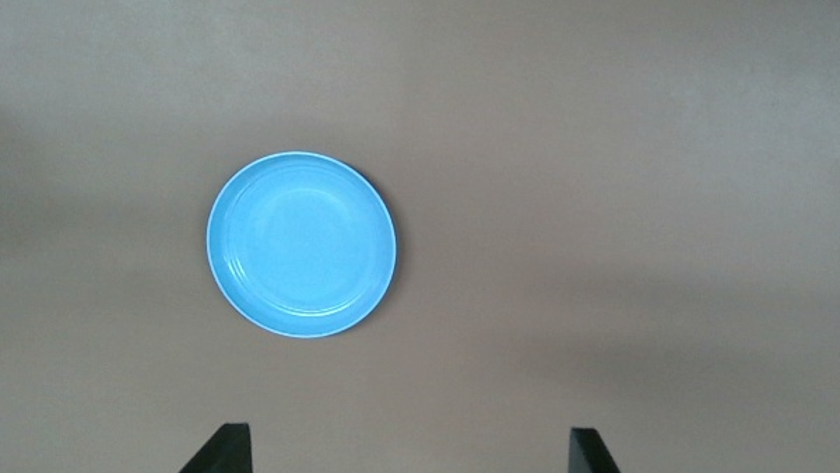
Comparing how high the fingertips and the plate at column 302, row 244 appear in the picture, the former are lower.
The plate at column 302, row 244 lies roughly 17 in from the fingertips.
